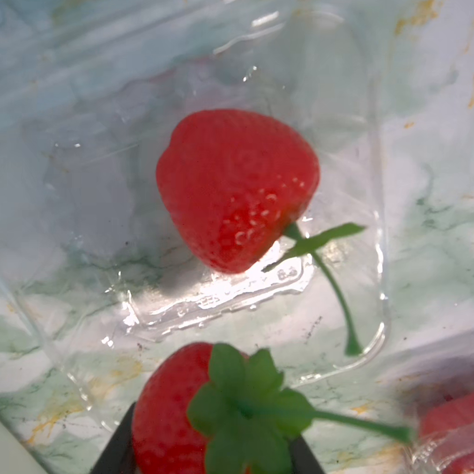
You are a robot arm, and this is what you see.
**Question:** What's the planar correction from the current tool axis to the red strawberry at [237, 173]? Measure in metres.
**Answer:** Right: 0.01 m, up: 0.07 m

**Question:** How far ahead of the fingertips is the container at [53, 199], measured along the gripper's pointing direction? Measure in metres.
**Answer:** Approx. 0.04 m

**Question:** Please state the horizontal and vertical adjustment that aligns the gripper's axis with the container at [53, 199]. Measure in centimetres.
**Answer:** Left: 5 cm, up: 5 cm

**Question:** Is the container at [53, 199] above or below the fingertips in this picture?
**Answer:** Above

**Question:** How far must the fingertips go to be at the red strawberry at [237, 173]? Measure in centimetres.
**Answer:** Approx. 7 cm

